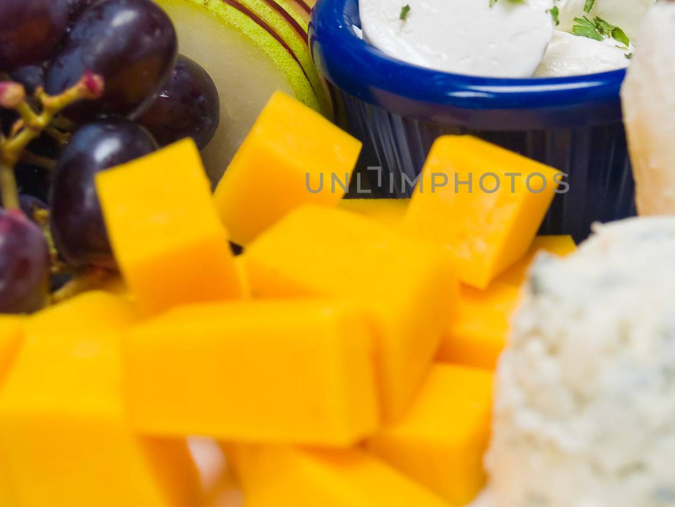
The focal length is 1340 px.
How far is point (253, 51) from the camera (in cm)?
26.0
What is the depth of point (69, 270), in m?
0.218
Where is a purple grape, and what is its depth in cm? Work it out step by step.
Position in the image: (81, 188)
Endpoints: (67, 262), (112, 120)
Size in the image = √((112 − 67)² + (262 − 120)²) = 149 px
True size ≈ 2.3 cm
Depth = focal length × true size ÷ size in the image = 1340 × 2.3 ÷ 149 = 20.7 cm
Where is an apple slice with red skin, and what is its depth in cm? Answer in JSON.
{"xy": [237, 30], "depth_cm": 25.8}
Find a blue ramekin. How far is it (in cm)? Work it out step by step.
Position in the image: (484, 107)
Endpoints: (325, 77), (624, 135)
Size in the image = √((624 − 325)² + (135 − 77)²) = 305 px
True size ≈ 5.4 cm
Depth = focal length × true size ÷ size in the image = 1340 × 5.4 ÷ 305 = 23.7 cm
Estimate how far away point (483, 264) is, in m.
0.212
